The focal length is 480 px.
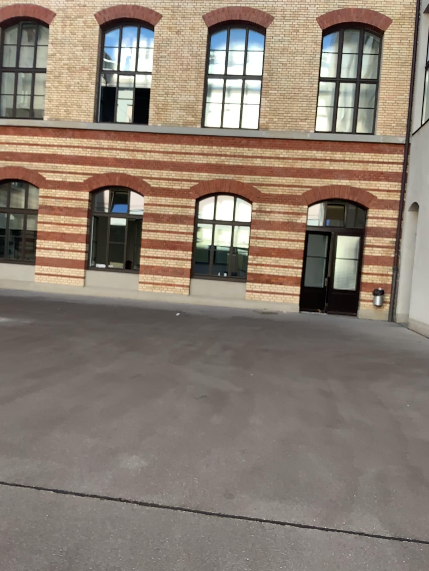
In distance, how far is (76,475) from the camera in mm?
2803

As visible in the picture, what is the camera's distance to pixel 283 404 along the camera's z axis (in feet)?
15.2

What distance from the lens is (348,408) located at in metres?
4.67

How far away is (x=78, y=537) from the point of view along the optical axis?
2.20m

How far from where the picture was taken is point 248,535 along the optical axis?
7.68 feet

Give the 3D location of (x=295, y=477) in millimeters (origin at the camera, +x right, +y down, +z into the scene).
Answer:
(499, 1217, 3014)

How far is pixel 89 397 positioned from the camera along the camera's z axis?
4.45 meters

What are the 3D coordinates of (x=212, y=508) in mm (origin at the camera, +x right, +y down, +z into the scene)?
(-17, 1197, 2553)

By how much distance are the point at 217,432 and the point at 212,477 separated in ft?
2.64

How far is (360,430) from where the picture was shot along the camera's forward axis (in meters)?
4.05

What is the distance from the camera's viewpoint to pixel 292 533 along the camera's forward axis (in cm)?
238

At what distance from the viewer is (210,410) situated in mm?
4285

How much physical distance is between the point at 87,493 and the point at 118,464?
428 mm

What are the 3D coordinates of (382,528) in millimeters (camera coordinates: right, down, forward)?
(860, 1265, 2477)
